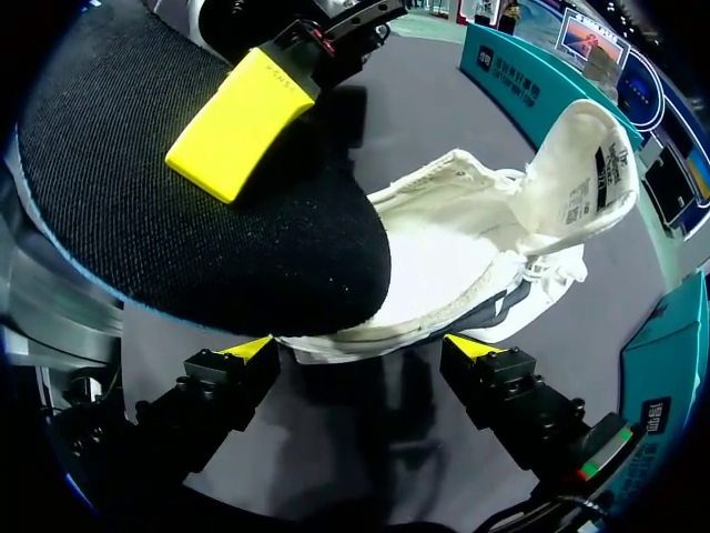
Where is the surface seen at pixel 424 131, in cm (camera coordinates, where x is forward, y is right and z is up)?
(27.7, 8.6, 16.6)

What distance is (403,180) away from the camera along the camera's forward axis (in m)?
0.113

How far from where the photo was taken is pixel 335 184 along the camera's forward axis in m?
0.089

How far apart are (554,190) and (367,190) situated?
0.175 m

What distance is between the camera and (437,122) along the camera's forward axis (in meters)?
0.288

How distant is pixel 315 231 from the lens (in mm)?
73

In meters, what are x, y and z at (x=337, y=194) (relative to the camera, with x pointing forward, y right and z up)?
(0.088, -0.009, 0.023)

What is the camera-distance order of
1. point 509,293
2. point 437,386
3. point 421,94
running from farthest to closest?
point 421,94 → point 437,386 → point 509,293

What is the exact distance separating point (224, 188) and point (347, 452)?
0.621 feet

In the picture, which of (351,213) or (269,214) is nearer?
(269,214)

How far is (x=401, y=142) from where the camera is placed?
26.6 centimetres

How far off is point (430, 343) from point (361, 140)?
0.789 feet

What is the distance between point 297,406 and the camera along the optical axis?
0.492ft

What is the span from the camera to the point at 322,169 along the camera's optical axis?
0.280 ft

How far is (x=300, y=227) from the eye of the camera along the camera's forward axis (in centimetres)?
6.9

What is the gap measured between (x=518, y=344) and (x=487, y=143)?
10.35 inches

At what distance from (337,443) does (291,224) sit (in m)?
0.168

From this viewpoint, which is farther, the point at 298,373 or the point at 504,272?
the point at 298,373

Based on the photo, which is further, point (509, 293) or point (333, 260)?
point (509, 293)

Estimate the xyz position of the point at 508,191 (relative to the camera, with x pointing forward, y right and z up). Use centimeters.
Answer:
(11.4, 8.7, 3.7)

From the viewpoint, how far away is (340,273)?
7.7 cm

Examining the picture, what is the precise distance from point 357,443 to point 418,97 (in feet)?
1.513

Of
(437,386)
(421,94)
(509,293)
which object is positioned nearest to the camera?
(509,293)
